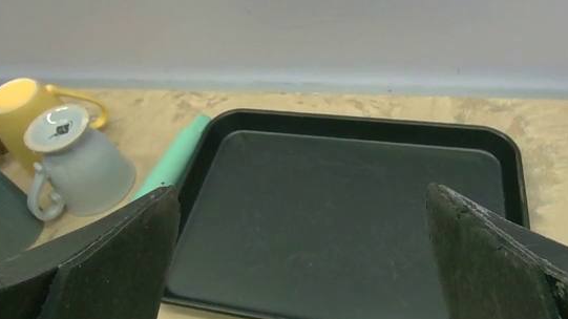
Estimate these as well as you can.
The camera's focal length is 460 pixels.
Looking through the wrist camera, on which side of the gripper would you find the white mug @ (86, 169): left or right?
=> left
If the white mug were shoved to the right across the picture, would it head toward the edge or the middle?
=> the middle
